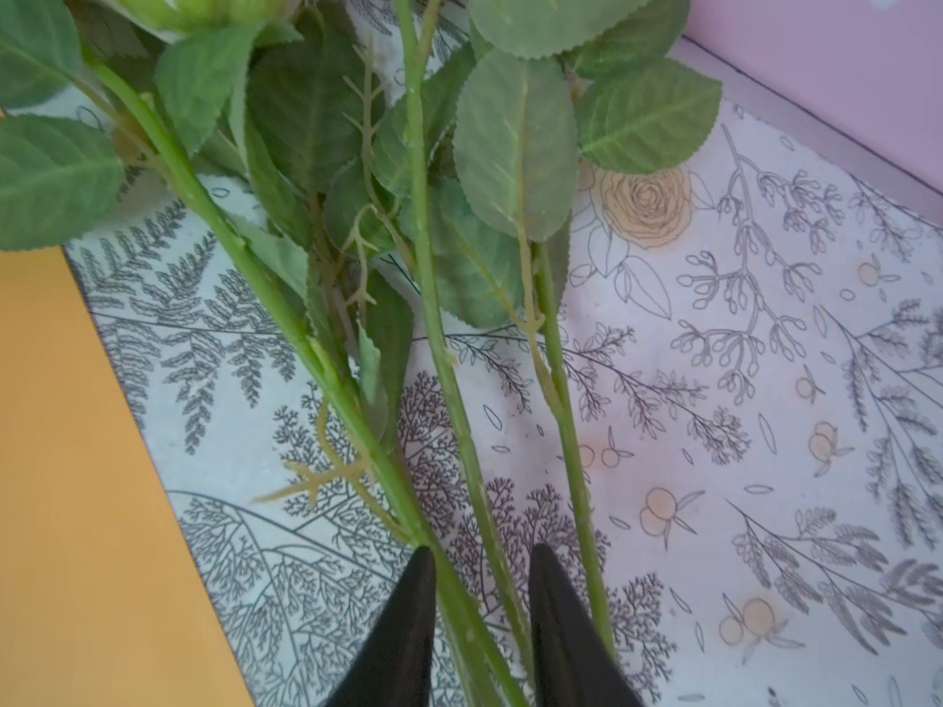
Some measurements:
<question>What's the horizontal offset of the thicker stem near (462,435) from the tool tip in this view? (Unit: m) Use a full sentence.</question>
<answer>I need to move sideways to line up with the thicker stem near (462,435), and the move is 0.004 metres left.</answer>
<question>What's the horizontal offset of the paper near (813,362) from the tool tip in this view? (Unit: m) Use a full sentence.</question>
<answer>I need to move sideways to line up with the paper near (813,362), and the move is 0.128 metres right.</answer>
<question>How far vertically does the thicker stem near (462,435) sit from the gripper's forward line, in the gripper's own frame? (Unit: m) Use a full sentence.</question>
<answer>In the gripper's frame, the thicker stem near (462,435) sits relative to its pointing line, up or down, at 0.013 metres up.</answer>
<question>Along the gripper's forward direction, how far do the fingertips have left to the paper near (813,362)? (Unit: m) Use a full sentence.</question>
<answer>The along-axis distance from the fingertips to the paper near (813,362) works out to 0.069 metres.</answer>
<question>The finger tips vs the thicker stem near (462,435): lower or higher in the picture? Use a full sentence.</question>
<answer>The finger tips are lower in the picture.</answer>
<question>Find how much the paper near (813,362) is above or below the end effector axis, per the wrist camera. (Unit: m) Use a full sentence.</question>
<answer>The TCP, moving up or down in the tool frame to center on the paper near (813,362), needs to go 0.014 metres up.</answer>
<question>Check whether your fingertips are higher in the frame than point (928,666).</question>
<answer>Yes.</answer>
